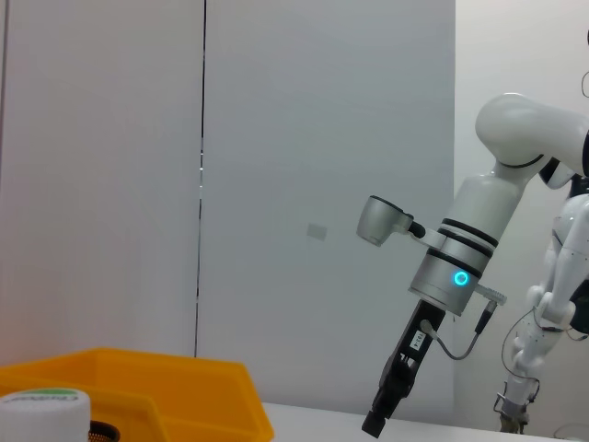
Between the spot at pixel (460, 170) and the spot at pixel (579, 246), the greater distance from the camera belongs to the spot at pixel (460, 170).
Between the spot at pixel (172, 187) and the spot at pixel (105, 21), the greater distance from the camera belongs to the spot at pixel (172, 187).
Between the spot at pixel (245, 185) and the spot at pixel (470, 19), the greater distance from the camera belongs to the spot at pixel (470, 19).
The vector from the spot at pixel (172, 187) to the spot at pixel (579, 246) has a length of 1.29 meters.
The depth of the spot at pixel (582, 371) is 2.16 meters.
Between the spot at pixel (245, 185) and the spot at pixel (470, 19), the distance is 1.67 meters.
